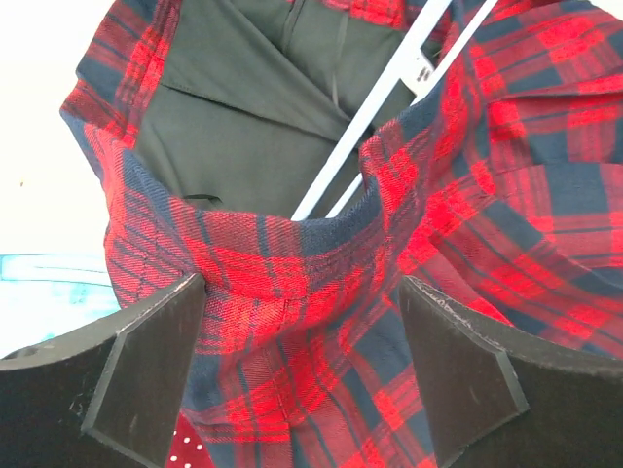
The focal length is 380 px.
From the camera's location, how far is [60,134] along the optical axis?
0.324 meters

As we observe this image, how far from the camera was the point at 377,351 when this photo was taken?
253mm

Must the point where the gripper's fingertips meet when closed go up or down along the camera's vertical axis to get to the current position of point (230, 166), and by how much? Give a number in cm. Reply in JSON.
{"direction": "up", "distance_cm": 7.2}

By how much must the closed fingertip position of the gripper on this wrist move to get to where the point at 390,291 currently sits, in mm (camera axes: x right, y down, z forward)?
(62, 19, 117)

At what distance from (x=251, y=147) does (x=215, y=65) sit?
68 millimetres

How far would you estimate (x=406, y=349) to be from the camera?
261 mm

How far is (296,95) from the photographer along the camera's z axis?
0.293 metres

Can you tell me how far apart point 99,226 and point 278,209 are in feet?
0.507

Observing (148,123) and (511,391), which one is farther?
(148,123)

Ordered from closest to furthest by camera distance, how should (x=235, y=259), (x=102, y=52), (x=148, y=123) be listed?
(x=235, y=259), (x=102, y=52), (x=148, y=123)

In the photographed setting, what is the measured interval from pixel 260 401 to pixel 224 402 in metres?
0.019

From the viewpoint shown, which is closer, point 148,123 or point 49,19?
point 148,123

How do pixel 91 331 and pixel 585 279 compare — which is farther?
pixel 585 279

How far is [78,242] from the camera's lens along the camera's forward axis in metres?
0.315

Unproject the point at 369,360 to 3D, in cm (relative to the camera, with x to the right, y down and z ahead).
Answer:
(4.3, 8.0, 24.9)

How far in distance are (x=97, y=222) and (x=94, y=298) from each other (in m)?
0.063

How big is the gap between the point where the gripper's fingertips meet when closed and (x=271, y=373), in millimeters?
60

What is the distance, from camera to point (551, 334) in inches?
10.51

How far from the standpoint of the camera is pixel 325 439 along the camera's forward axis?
0.219m

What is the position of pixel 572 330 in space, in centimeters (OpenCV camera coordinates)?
(18.9, 6.5, 26.5)

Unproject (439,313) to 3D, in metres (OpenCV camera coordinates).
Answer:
(0.037, 0.021, 0.105)

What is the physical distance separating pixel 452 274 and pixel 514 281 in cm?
4.3

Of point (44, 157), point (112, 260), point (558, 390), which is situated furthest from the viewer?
point (44, 157)

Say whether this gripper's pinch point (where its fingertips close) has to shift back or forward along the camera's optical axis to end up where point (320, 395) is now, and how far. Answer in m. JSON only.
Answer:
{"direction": "forward", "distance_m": 0.072}

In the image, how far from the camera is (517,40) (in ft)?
0.967

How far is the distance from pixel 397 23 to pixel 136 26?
7.69 inches

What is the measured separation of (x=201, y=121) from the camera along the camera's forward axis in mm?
287
